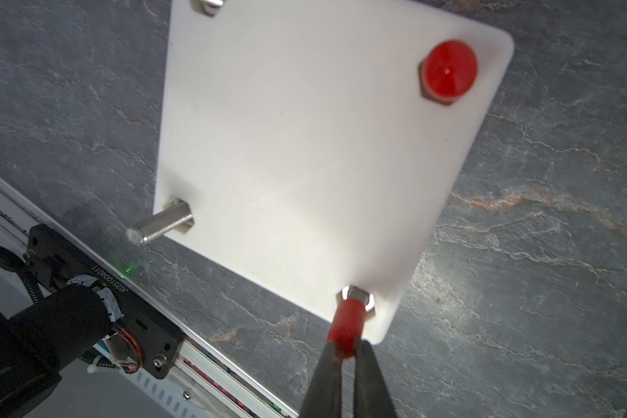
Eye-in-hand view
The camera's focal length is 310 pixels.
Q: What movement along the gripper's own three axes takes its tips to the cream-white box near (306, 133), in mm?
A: 13 mm left, then 57 mm up, then 36 mm forward
